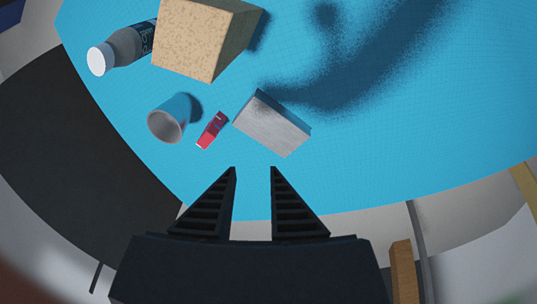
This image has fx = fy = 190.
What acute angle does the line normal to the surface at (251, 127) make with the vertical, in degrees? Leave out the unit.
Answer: 0
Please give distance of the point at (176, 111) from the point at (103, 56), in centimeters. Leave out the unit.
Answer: 12.5
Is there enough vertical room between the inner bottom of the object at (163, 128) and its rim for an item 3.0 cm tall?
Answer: Yep
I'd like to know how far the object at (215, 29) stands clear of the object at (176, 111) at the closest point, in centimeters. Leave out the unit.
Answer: 9.2
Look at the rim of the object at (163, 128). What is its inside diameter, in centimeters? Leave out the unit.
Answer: 5.2
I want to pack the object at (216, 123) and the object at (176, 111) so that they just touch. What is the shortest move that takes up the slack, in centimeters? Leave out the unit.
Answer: 2.3
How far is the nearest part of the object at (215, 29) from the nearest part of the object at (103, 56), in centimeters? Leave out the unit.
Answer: 4.9
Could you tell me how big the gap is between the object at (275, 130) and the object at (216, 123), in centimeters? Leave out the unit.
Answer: 1.4
